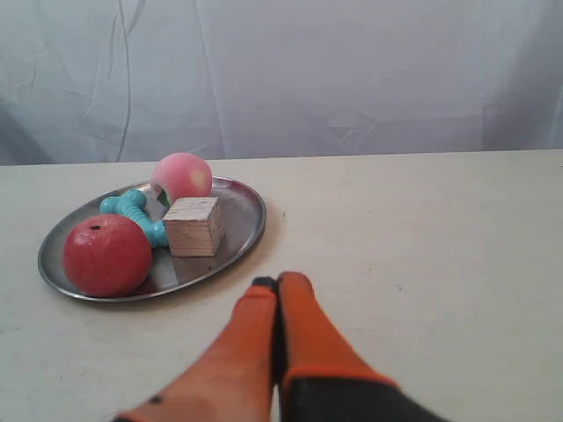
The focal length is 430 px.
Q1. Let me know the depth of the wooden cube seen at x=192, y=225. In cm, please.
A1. roughly 47 cm

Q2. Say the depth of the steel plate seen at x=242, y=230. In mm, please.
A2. roughly 531 mm

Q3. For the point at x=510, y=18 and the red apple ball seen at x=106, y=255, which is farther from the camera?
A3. the point at x=510, y=18

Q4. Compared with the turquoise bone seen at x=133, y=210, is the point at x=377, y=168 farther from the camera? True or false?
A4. true

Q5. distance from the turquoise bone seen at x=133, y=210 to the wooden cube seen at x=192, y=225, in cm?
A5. roughly 12 cm

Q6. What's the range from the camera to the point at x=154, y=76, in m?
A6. roughly 0.81 m

